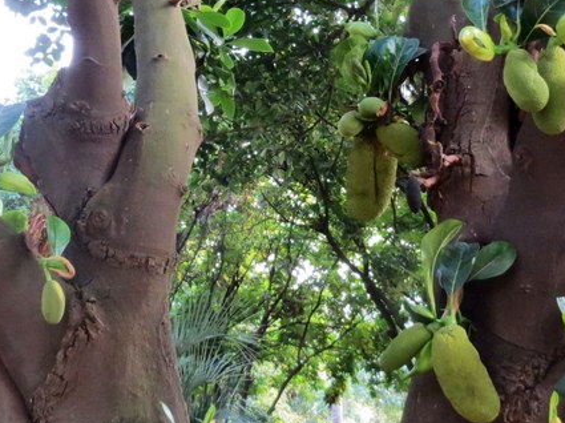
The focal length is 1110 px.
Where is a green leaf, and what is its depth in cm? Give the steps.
Position in the image: (435, 250)
Endpoints: (428, 306), (446, 218)
Apparent size = sqrt((446 - 428)^2 + (306 - 218)^2) = 90 px
Physical size ≈ 15.6 cm
Distance = focal length * physical size / apparent size = 1110 * 15.6 / 90 = 192.4 cm
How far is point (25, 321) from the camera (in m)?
2.012
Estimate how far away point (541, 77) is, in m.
1.823
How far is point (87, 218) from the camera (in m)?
2.175
